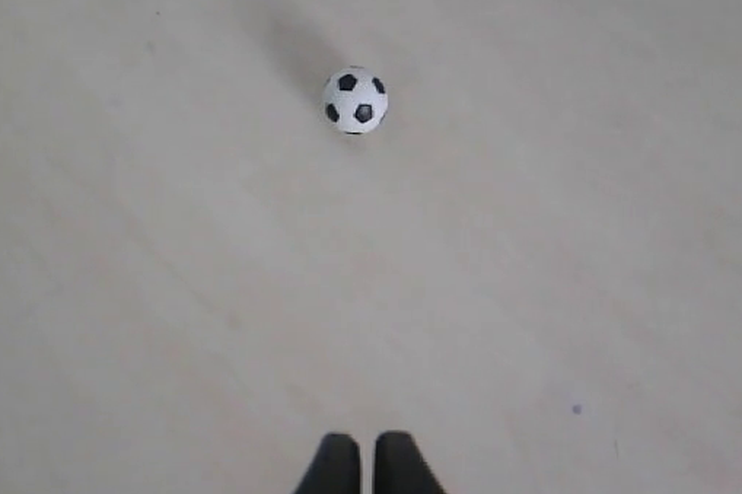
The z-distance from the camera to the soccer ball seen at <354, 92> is 372 millimetres.
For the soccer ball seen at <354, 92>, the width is 33 millimetres.
